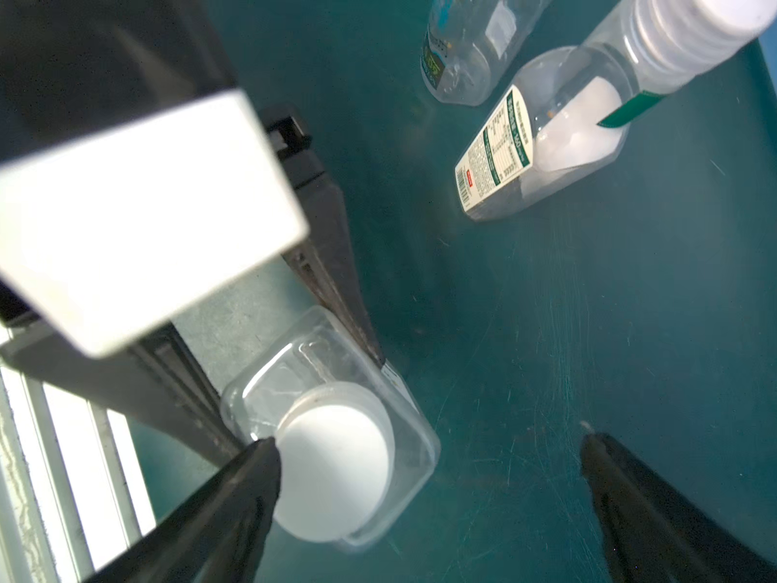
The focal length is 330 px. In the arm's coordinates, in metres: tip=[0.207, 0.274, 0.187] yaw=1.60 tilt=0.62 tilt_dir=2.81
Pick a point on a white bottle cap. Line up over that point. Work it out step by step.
White bottle cap: pixel (336, 446)
Where the gripper would land: (410, 428)
Offset right in the picture ≈ -0.026 m
Offset up in the picture ≈ 0.003 m
Picture right, in the arm's axes = (cos(yaw), sin(yaw)) = (cos(1.60), sin(1.60)) = (-0.029, 1.000)
Picture up, in the arm's axes = (-sin(yaw), cos(yaw)) = (-1.000, -0.029)
Move = offset right × picture right + offset up × picture up = -0.026 × (-0.029, 1.000) + 0.003 × (-1.000, -0.029) = (-0.002, -0.026) m
New position = tip + move = (0.207, 0.274) + (-0.002, -0.026) = (0.205, 0.248) m
Distance to move = √((-0.002)² + (-0.026)²) = 0.026 m
Already lined up (within 0.02 m)? 0.026 ≥ 0.02, so no
